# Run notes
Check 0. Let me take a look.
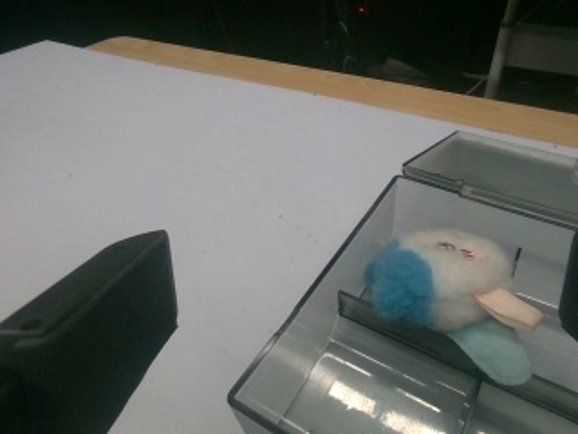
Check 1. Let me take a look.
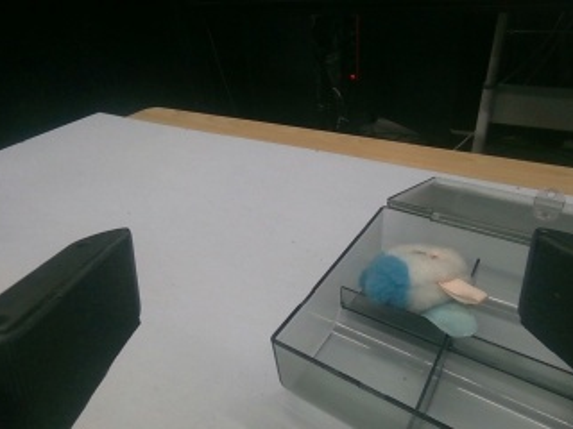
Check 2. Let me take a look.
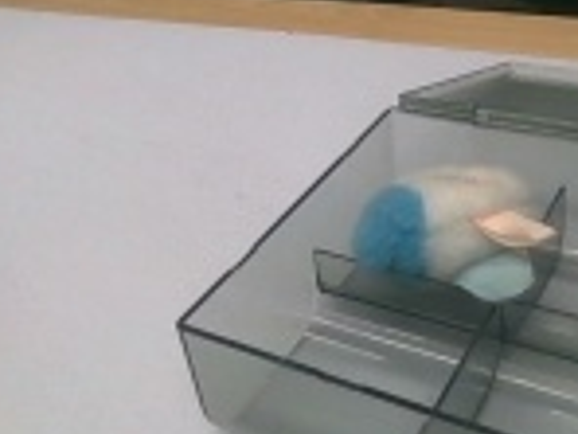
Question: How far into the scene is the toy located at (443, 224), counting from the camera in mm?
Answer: 236 millimeters.

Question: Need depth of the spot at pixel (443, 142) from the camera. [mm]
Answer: 286 millimeters.

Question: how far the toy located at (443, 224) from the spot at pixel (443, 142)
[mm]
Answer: 58 millimeters.

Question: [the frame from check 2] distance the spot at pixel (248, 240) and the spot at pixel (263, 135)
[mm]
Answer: 80 millimeters.

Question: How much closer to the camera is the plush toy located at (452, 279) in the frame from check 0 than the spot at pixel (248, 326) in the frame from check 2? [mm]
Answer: 105 millimeters.

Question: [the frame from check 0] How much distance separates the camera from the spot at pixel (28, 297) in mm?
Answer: 206 millimeters.

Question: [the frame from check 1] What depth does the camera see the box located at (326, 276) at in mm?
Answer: 195 millimeters.

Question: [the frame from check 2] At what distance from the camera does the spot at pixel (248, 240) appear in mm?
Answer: 313 millimeters.

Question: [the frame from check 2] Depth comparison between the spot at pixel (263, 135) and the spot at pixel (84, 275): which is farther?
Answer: The spot at pixel (263, 135).

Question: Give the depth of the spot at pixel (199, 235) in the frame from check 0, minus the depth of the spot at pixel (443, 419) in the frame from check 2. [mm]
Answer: 51 millimeters.

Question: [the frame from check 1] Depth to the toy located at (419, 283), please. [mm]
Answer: 189 millimeters.

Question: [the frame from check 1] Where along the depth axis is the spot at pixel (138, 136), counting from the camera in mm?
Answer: 520 millimeters.

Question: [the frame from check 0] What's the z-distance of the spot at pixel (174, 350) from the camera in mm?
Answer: 173 millimeters.

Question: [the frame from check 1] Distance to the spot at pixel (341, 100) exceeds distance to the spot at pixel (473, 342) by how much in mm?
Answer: 1771 millimeters.

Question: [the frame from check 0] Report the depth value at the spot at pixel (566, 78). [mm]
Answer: 1695 millimeters.

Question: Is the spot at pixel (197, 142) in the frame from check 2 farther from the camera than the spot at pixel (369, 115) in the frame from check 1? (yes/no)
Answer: No.

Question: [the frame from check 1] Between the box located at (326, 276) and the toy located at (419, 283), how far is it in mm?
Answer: 45 millimeters.

